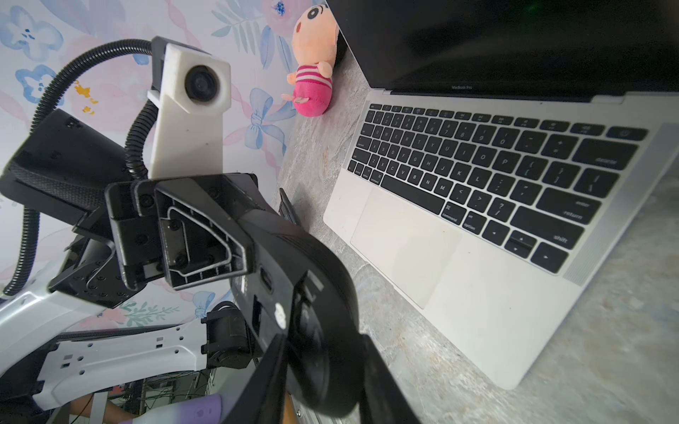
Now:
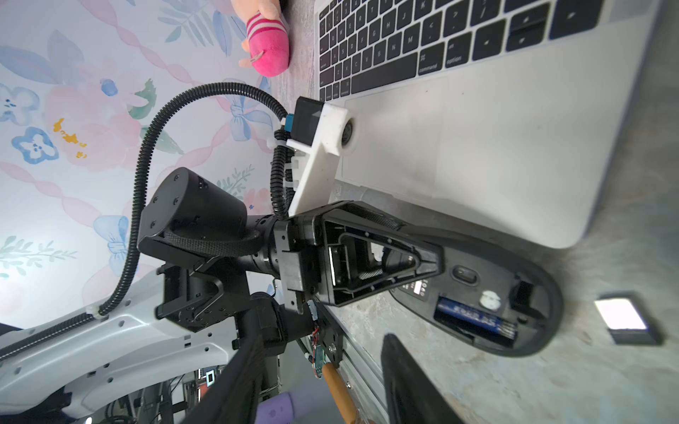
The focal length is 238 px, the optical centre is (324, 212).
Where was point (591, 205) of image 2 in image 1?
[525, 369]
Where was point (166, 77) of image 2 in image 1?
hidden
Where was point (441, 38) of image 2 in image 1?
[465, 205]
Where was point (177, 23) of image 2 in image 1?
[228, 23]
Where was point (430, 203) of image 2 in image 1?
[422, 308]
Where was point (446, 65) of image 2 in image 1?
[463, 225]
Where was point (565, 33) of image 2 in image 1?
[539, 264]
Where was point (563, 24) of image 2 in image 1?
[540, 258]
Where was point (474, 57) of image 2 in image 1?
[483, 235]
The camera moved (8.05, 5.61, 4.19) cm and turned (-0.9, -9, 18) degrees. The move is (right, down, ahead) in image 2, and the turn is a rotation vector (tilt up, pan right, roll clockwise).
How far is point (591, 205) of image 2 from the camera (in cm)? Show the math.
Match in image 1: (525, 369)
Lens distortion: small, but non-square pixels can throw off triangulation
Depth by eye ≈ 11.4 cm
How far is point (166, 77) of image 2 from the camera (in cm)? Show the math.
Match in image 1: hidden, so can't triangulate
Depth by eye ≈ 53.9 cm
